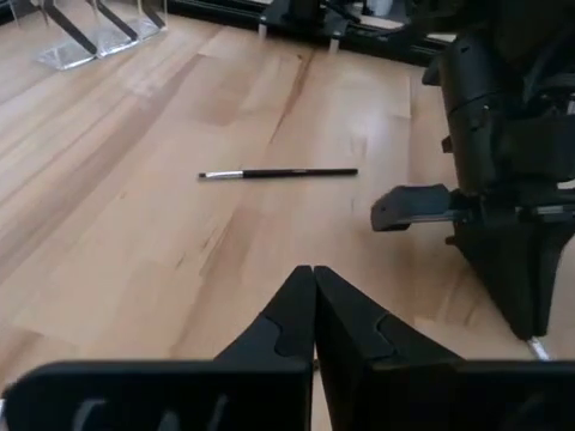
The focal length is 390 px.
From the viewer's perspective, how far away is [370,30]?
1.908ft

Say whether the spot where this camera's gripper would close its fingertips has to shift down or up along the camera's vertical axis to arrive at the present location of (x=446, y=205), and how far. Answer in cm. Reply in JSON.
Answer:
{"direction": "up", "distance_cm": 2.7}

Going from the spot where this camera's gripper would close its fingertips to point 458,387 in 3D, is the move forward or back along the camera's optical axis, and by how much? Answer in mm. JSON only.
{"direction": "back", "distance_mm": 74}

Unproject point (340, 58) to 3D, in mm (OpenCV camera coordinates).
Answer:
(75, -224, 554)

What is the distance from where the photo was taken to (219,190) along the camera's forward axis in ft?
1.043

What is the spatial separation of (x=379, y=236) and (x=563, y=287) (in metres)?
0.141

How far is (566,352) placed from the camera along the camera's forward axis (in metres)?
0.252

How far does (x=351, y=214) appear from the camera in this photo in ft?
1.044

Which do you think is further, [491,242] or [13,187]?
[13,187]

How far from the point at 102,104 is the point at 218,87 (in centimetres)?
12.6

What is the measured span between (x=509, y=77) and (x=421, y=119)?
0.746 feet

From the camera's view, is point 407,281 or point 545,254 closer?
point 545,254

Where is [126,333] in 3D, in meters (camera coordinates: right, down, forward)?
(-0.093, 0.068, 0.220)

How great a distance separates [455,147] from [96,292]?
0.810ft

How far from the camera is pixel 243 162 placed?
34.9 centimetres

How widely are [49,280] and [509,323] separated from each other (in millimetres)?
299

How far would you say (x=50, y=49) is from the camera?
45.4 centimetres

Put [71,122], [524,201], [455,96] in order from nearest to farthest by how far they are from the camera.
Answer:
[524,201] → [455,96] → [71,122]

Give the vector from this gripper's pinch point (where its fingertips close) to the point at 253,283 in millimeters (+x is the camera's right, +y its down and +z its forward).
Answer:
(-30, 25, 147)

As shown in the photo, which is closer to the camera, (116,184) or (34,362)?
(34,362)

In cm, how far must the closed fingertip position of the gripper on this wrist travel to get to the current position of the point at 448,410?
7.2

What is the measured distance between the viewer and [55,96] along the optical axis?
385 mm

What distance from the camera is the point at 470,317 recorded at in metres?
0.261

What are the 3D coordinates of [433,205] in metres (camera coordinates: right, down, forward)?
(0.099, -0.007, 0.267)

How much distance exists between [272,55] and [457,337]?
1.394 ft

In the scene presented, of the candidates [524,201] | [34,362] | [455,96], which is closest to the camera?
[34,362]

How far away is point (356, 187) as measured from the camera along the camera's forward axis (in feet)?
1.133
